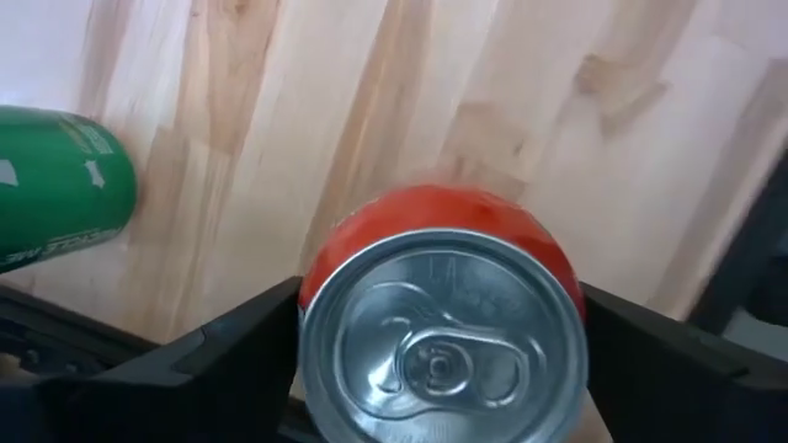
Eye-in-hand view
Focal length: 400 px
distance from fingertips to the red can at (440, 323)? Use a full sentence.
The red can at (440, 323) sits 3.2 centimetres from the gripper's fingertips.
